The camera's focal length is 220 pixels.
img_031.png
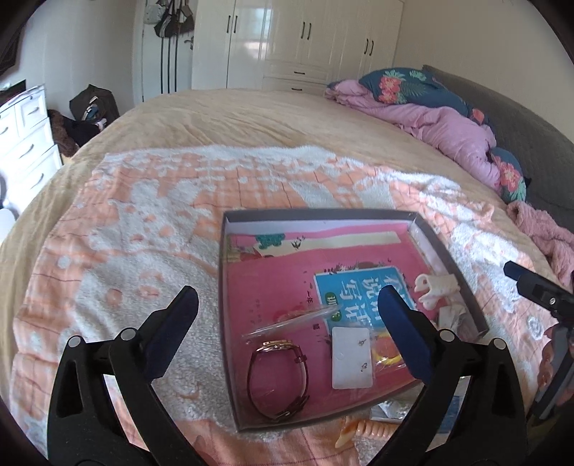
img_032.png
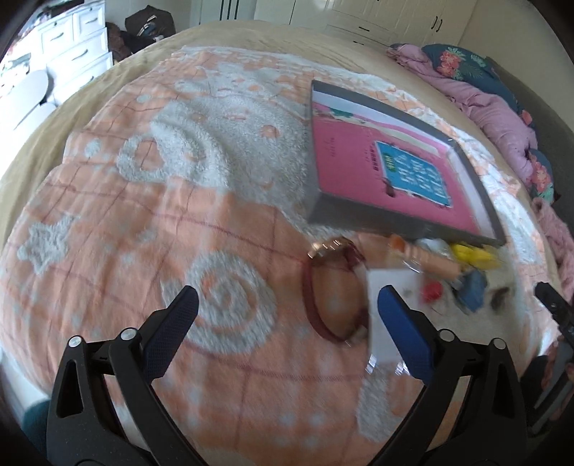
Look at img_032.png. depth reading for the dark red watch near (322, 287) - 5.9 inches
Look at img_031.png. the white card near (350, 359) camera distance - 6.8 inches
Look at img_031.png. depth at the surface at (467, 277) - 10.5 inches
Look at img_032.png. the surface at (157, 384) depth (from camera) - 3.6 inches
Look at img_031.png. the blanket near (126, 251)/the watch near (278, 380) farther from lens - the blanket
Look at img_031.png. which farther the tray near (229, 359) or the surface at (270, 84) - the surface at (270, 84)
